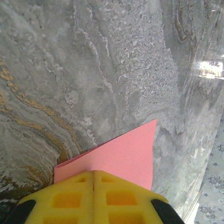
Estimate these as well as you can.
To bring the tool in line with the pink sheet near 120,158, nudge it right.
The camera sees the pink sheet near 120,158 at a depth of 115 mm.
